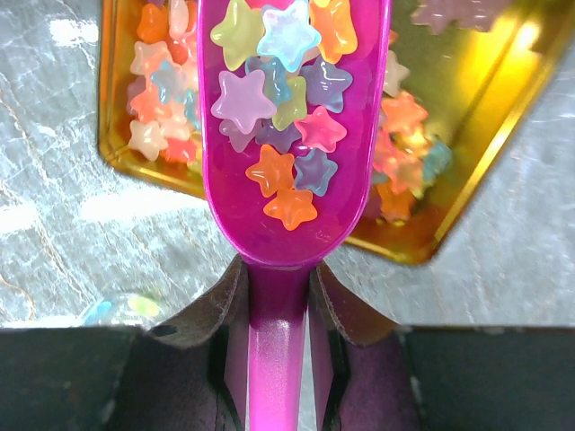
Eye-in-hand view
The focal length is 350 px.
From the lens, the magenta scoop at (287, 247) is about 12 cm away.
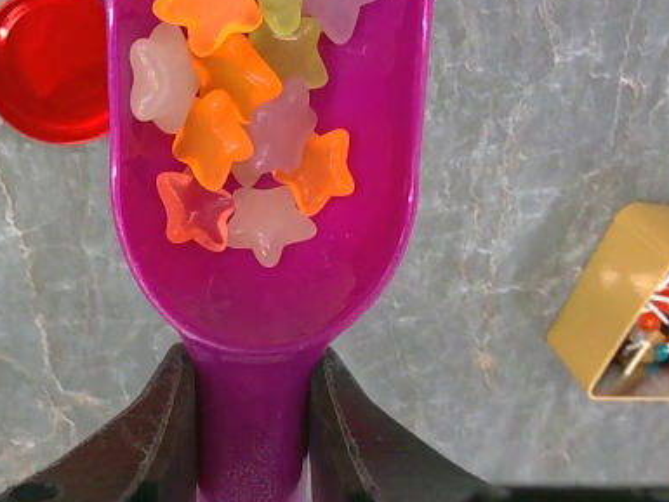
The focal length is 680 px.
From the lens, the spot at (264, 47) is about 11 cm away.
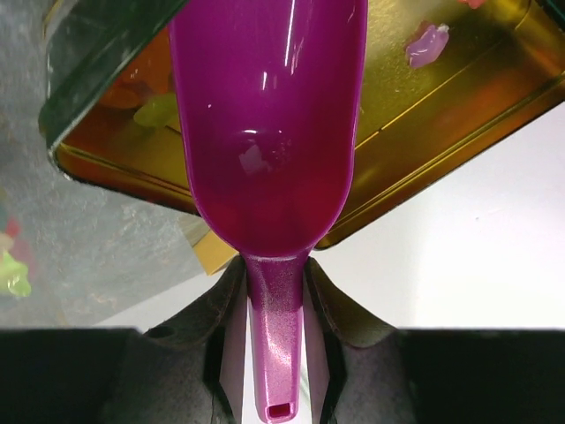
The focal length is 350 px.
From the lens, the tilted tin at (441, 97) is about 20 cm away.
